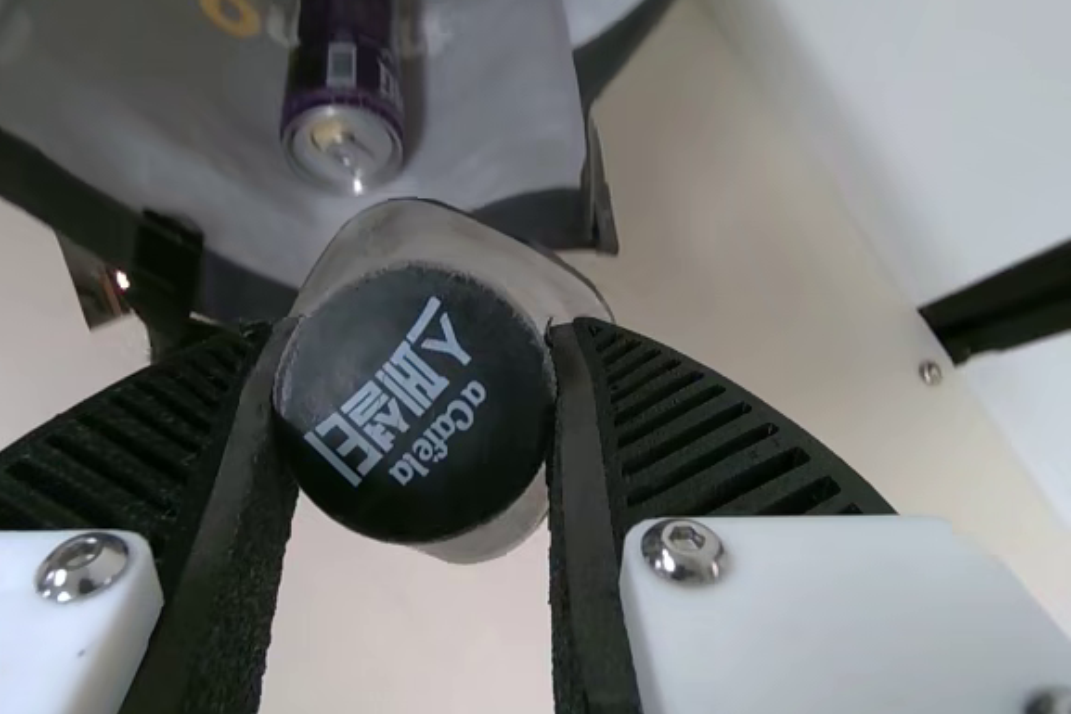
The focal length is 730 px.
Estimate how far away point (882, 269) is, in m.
0.445
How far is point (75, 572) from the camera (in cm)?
6.2
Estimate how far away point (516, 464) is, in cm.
9.6
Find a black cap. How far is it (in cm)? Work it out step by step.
Position in the image: (412, 384)
Endpoints: (290, 465), (542, 343)
Apparent size = √((542 − 290)² + (465 − 343)²) = 280 px
Physical size ≈ 3.7 cm
Depth = focal length × physical size ÷ apparent size = 730 × 3.7 ÷ 280 = 9.6 cm
